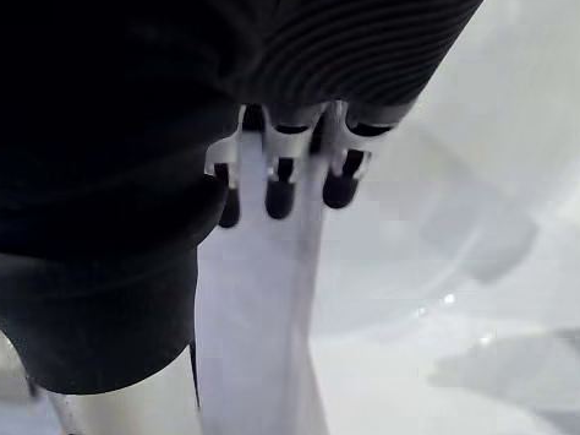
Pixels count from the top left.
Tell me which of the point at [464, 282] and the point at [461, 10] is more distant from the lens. the point at [464, 282]
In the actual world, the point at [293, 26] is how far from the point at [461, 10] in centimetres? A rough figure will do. 3 centimetres
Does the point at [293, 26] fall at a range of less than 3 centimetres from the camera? no
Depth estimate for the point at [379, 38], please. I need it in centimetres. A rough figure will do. 7 centimetres
